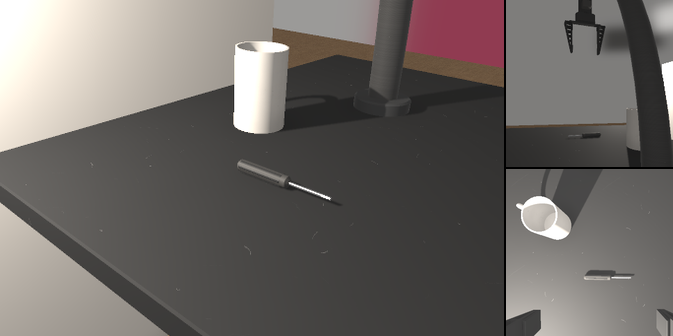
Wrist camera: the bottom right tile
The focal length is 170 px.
How much space is there between your fingertips and the mug seen at (x=544, y=218)? Round it. Don't use digits.
thirty-seven centimetres
